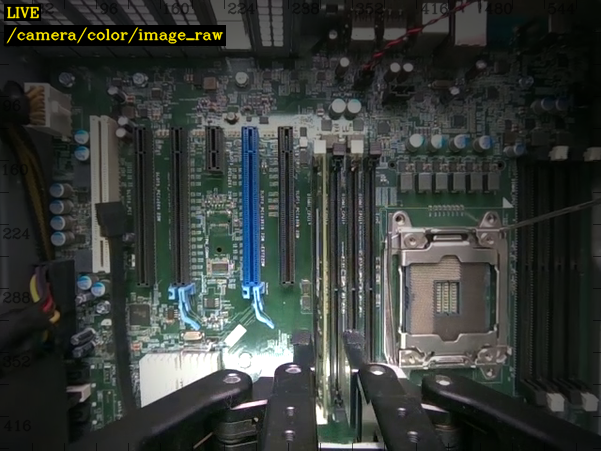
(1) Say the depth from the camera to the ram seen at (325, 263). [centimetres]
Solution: 21.7
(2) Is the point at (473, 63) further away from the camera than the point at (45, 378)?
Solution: yep
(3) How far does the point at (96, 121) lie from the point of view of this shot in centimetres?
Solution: 19.8
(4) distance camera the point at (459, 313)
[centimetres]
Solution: 22.0
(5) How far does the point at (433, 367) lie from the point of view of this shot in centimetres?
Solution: 22.0
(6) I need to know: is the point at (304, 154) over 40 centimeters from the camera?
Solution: nope
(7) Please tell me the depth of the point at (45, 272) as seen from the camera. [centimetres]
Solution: 18.8
